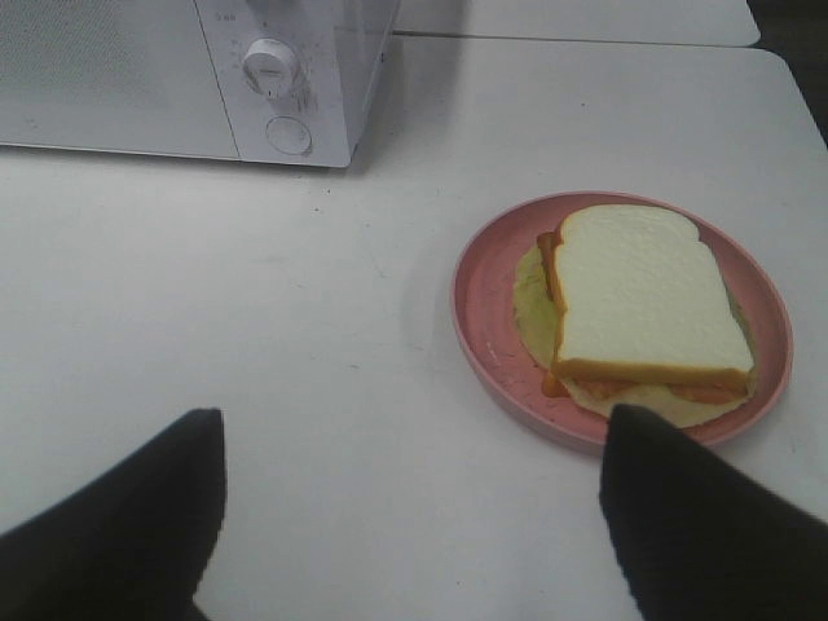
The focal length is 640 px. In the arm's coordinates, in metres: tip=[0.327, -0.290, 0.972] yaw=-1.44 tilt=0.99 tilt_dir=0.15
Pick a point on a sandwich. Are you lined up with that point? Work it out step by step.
Sandwich: at (648, 304)
Going straight down, the gripper lands: below the image
Error right in the image ≈ 0.138 m
Error up in the image ≈ 0.170 m
Image right, in the arm's axes = (cos(yaw), sin(yaw)) = (cos(-1.44), sin(-1.44)) = (0.130, -0.991)
Image up, in the arm's axes = (-sin(yaw), cos(yaw)) = (0.991, 0.130)
Move = error right × image right + error up × image up = 0.138 × (0.130, -0.991) + 0.170 × (0.991, 0.130) = (0.186, -0.115) m
Goal = tip + move = (0.327, -0.290) + (0.186, -0.115) = (0.513, -0.405) m
Distance to move = √(0.186² + (-0.115)²) = 0.219 m
Lined up (within 0.02 m)? 0.219 ≥ 0.02, so no
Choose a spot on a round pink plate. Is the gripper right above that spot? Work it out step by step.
Round pink plate: at (488, 304)
Going straight down, the gripper lands: below the image
Error right in the image ≈ 0.051 m
Error up in the image ≈ 0.204 m
Image right, in the arm's axes = (cos(yaw), sin(yaw)) = (cos(-1.44), sin(-1.44)) = (0.130, -0.991)
Image up, in the arm's axes = (-sin(yaw), cos(yaw)) = (0.991, 0.130)
Move = error right × image right + error up × image up = 0.051 × (0.130, -0.991) + 0.204 × (0.991, 0.130) = (0.209, -0.024) m
Goal = tip + move = (0.327, -0.290) + (0.209, -0.024) = (0.536, -0.314) m
Distance to move = √(0.209² + (-0.024)²) = 0.210 m
Lined up (within 0.02 m)? 0.210 ≥ 0.02, so no
